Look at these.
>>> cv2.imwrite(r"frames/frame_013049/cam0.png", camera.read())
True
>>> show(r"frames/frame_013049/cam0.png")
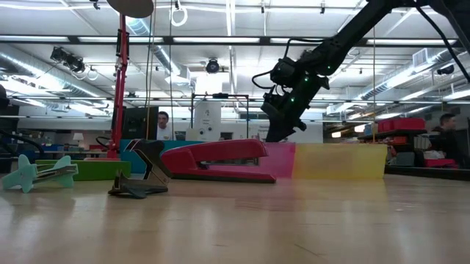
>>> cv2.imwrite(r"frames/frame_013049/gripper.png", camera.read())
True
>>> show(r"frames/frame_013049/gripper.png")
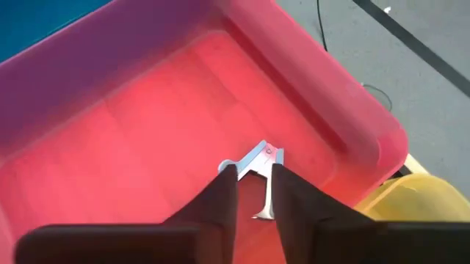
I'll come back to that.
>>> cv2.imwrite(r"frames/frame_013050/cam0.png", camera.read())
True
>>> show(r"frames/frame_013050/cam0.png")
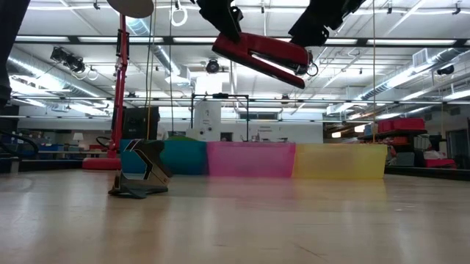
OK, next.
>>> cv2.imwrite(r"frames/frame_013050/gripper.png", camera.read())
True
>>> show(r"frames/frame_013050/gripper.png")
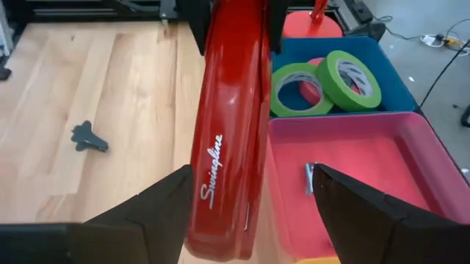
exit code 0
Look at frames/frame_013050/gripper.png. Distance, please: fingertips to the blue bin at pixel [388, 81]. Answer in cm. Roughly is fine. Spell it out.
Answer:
Forty-three centimetres
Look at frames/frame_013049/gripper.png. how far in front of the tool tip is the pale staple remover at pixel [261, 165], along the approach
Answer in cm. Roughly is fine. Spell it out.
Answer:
Five centimetres
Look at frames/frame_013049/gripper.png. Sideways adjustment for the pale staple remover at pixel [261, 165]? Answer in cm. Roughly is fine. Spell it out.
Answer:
Right one centimetre
